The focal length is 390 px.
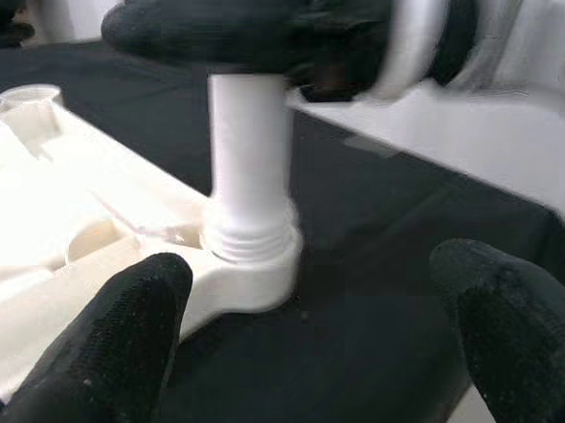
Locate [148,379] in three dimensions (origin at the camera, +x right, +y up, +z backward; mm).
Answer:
(-25, -31, -71)

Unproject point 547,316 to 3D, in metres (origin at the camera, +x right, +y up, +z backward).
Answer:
(0.043, -0.017, -0.062)

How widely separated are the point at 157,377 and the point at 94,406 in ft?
0.066

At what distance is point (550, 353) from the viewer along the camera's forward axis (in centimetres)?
6.0

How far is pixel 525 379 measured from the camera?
0.217ft

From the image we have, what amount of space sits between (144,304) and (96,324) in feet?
0.033

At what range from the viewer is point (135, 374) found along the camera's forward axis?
66 mm

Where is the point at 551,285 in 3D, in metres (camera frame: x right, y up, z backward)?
(0.046, -0.013, -0.065)

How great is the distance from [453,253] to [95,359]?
0.234ft

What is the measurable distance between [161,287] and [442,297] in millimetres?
63

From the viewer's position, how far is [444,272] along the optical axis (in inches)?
3.40

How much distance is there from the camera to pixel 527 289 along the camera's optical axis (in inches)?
2.59

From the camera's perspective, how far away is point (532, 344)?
6.4 centimetres

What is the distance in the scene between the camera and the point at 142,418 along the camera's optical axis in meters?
0.068

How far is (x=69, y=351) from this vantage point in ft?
0.200

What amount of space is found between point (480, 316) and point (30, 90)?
0.321 meters

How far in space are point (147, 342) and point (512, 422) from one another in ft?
0.216

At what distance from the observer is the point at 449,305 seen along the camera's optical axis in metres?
0.086
